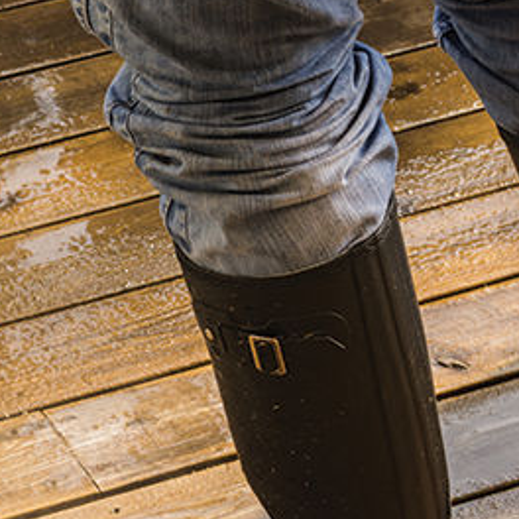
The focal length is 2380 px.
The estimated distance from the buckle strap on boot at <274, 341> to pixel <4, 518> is 2 feet.
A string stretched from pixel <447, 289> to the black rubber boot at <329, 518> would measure 2 feet.
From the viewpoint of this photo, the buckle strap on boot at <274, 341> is 5 feet away.
